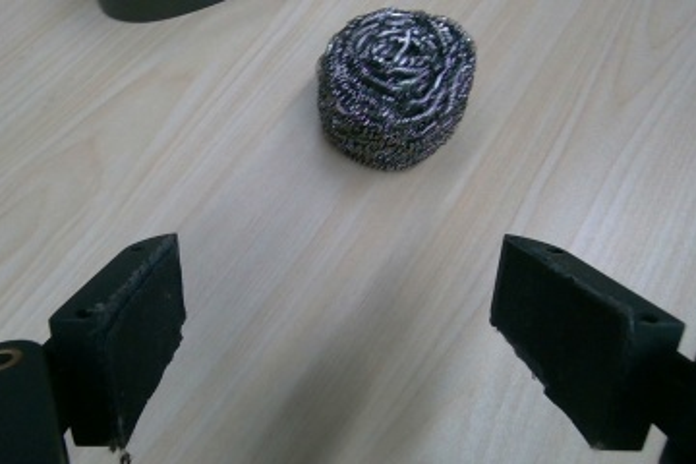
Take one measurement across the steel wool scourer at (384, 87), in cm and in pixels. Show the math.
Actual span ≈ 5.4 cm
Endpoints: (320, 77), (467, 101)
Span in the image = √((467 - 320)² + (101 - 77)²) = 149 px
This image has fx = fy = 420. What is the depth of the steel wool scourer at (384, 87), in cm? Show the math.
Distance from the camera = focal length × actual span / span in the image = 420 × 5.4 / 149 = 15.2 cm
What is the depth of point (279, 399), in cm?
14.5
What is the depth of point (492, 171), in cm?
17.3
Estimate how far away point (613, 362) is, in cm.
6.6
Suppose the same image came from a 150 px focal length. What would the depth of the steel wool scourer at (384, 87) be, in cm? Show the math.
Distance from the camera = focal length × actual span / span in the image = 150 × 5.4 / 149 = 5.4 cm
